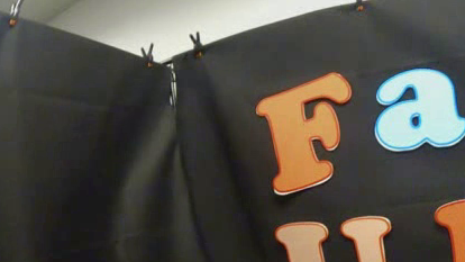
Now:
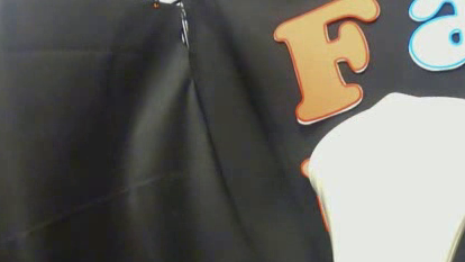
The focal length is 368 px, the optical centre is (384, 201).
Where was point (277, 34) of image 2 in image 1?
[259, 108]
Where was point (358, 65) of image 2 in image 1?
[330, 144]
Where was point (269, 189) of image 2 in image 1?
[243, 252]
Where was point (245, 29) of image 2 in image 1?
[229, 98]
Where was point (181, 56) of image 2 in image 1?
[169, 118]
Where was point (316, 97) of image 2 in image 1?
[291, 170]
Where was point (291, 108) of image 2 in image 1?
[268, 179]
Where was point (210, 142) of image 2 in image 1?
[192, 202]
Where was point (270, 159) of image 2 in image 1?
[245, 224]
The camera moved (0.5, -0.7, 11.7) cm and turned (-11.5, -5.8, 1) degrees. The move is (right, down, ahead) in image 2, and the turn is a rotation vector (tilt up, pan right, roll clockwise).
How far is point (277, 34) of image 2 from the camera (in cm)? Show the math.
Same point in image 1: (259, 108)
Lens distortion: too large to triangulate
Depth by eye ≈ 87.8 cm
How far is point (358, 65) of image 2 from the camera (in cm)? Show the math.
Same point in image 1: (330, 144)
Lens distortion: too large to triangulate
Depth by eye ≈ 84.6 cm
